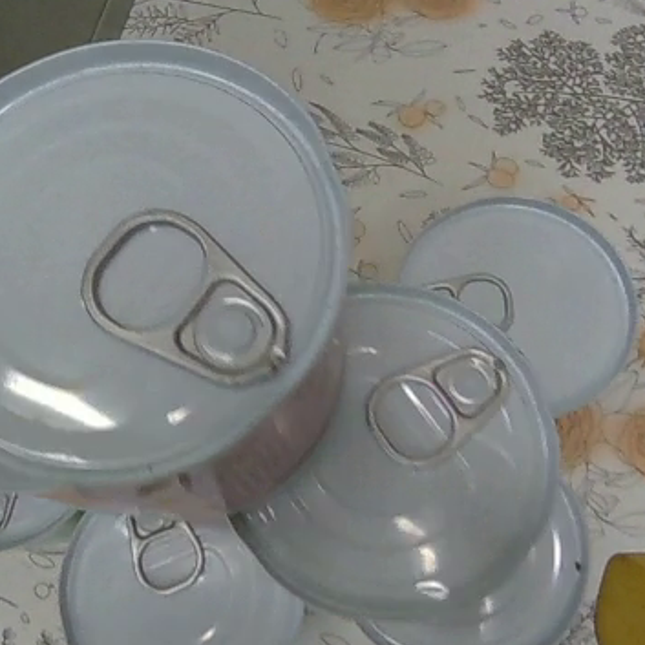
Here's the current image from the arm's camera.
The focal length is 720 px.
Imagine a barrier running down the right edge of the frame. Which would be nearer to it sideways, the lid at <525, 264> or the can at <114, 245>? The lid.
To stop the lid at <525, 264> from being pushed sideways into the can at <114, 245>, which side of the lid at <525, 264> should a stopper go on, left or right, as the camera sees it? Left.
